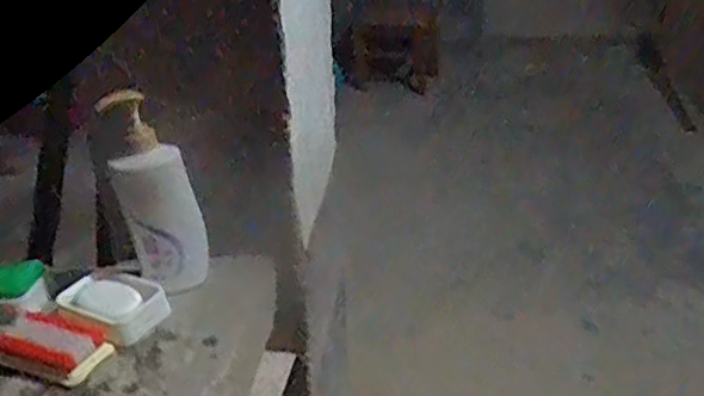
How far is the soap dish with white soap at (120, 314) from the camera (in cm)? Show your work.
Endpoints: (57, 308), (171, 308)
Physical size ≈ 13.4 cm
Apparent size = 171 − 57 = 114 px
Focal length ≈ 720 px
Distance from the camera = focal length × physical size / apparent size = 720 × 13.4 / 114 = 84.6 cm
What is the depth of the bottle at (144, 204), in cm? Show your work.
Endpoints: (117, 89), (187, 290)
Physical size ≈ 25.4 cm
Apparent size = √((187 − 117)² + (290 − 89)²) = 213 px
Distance from the camera = focal length × physical size / apparent size = 720 × 25.4 / 213 = 85.9 cm
